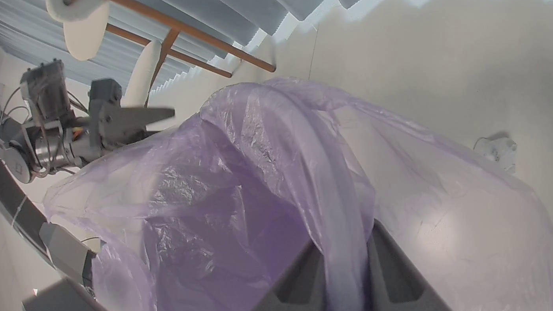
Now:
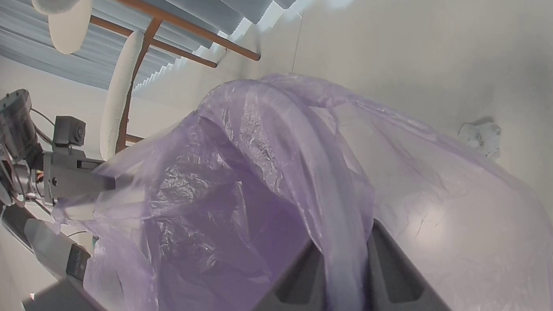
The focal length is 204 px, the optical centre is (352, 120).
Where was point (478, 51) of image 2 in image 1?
[493, 65]
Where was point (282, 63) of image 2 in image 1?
[297, 75]
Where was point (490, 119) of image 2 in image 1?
[505, 135]
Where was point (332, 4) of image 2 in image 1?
[347, 17]
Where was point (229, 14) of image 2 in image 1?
[245, 25]
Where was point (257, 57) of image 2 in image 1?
[273, 68]
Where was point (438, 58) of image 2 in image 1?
[454, 72]
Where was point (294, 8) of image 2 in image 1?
[309, 21]
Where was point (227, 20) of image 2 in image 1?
[242, 31]
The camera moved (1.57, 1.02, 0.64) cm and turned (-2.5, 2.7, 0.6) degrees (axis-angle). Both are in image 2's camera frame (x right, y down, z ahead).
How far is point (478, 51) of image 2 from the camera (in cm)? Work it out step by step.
Same point in image 1: (493, 65)
Lens distortion: too large to triangulate
Estimated depth ≈ 41.8 cm
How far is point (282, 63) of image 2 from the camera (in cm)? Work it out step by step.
Same point in image 1: (297, 75)
Lens distortion: small
Corrected for the turn = (297, 75) rotated by (2.5, -2.7, -0.6) degrees = (285, 66)
Parallax in x = 285 - 282 = 3 px, too small to triangulate
Estimated depth ≈ 67.2 cm
